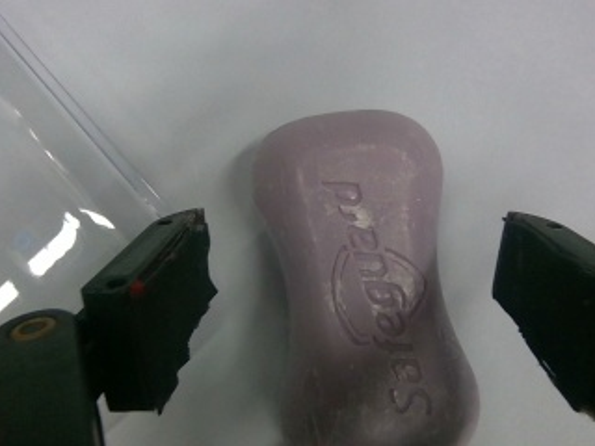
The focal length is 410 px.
1. Which is farther away in this picture, pixel (352, 313) or pixel (171, 201)?
Pixel (171, 201)
2. Estimate the camera's range to the mauve soap bar at (367, 279).
0.093 meters
3. Guess how far pixel (404, 73) is from the lens.
0.133 meters
4. From the viewpoint of this shot, is pixel (484, 365) under 0.08 meters away? True or false?
False
5. Given 0.2 meters, is pixel (71, 196) nearer the camera than that? True or false?
True
6. Work out how far the mauve soap bar at (367, 279) is from pixel (404, 73).
0.077 meters
